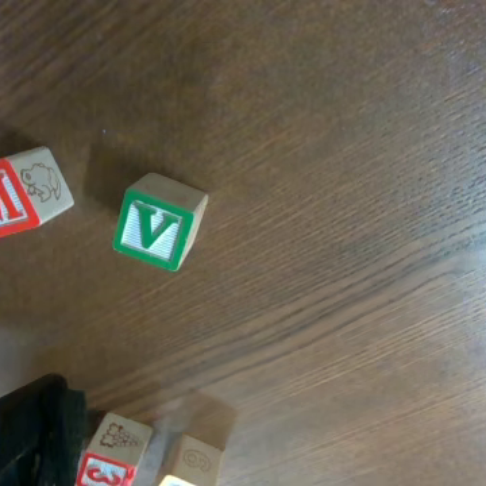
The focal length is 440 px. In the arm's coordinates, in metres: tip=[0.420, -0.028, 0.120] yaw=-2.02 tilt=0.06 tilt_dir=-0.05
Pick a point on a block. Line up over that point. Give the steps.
Block: at (162, 204)
Going straight down, the gripper lands at: (294, 219)
Gap right in the image ≈ -0.054 m
Gap up in the image ≈ 0.016 m
Image right, in the arm's axes = (cos(yaw), sin(yaw)) = (cos(-2.02), sin(-2.02)) = (-0.434, -0.901)
Image up, in the arm's axes = (-sin(yaw), cos(yaw)) = (0.901, -0.434)
Move = gap right · image right + gap up · image up = -0.054 · (-0.434, -0.901) + 0.016 · (0.901, -0.434) = (0.038, 0.042) m
New position = tip + move = (0.420, -0.028) + (0.038, 0.042) = (0.458, 0.014) m
Length of the move = √(0.038² + 0.042²) = 0.057 m
Lined up already (within 0.02 m)? 0.057 ≥ 0.02, so no
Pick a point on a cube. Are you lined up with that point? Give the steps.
Cube: at (120, 439)
Going straight down, the gripper lands at: (294, 219)
Gap right in the image ≈ -0.100 m
Gap up in the image ≈ -0.131 m
Image right, in the arm's axes = (cos(yaw), sin(yaw)) = (cos(-2.02), sin(-2.02)) = (-0.434, -0.901)
Image up, in the arm's axes = (-sin(yaw), cos(yaw)) = (0.901, -0.434)
Move = gap right · image right + gap up · image up = -0.100 · (-0.434, -0.901) + (-0.131) · (0.901, -0.434) = (-0.075, 0.147) m
New position = tip + move = (0.420, -0.028) + (-0.075, 0.147) = (0.345, 0.119) m
Length of the move = √((-0.075)² + 0.147²) = 0.165 m
Lined up (within 0.02 m)? 0.165 ≥ 0.02, so no
